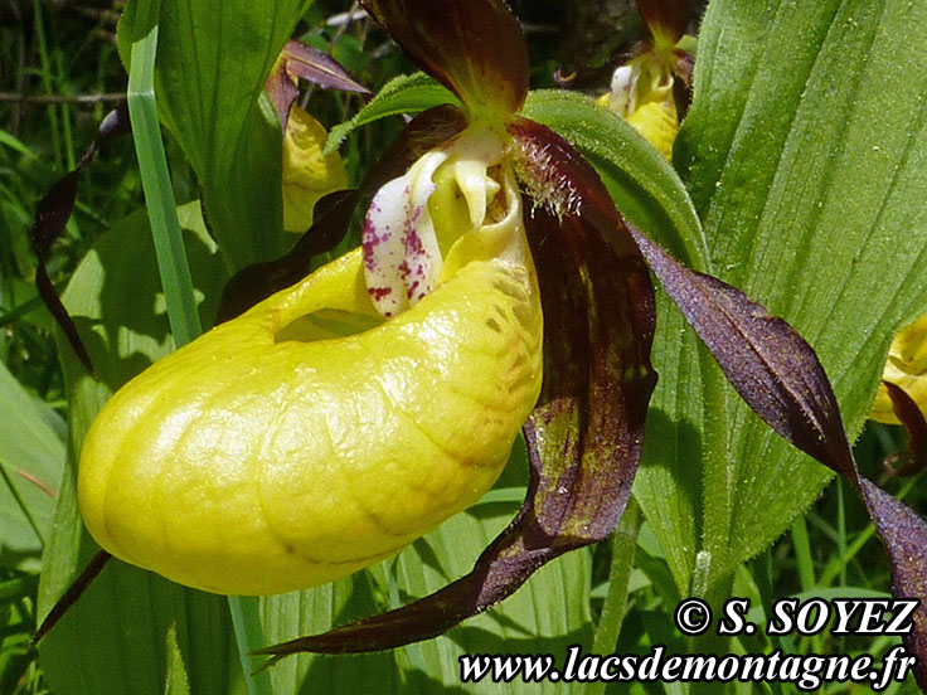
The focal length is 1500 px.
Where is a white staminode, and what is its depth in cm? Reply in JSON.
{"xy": [415, 223], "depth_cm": 11.8}
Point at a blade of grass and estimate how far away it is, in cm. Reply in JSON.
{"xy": [159, 186], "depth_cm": 11.2}
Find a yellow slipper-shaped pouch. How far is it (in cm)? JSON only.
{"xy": [324, 417], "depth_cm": 10.3}
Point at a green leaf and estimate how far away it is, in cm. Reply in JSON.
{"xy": [393, 105], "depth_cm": 12.9}
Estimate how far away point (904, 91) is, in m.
0.120
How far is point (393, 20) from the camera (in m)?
0.117
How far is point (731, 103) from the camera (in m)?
0.121
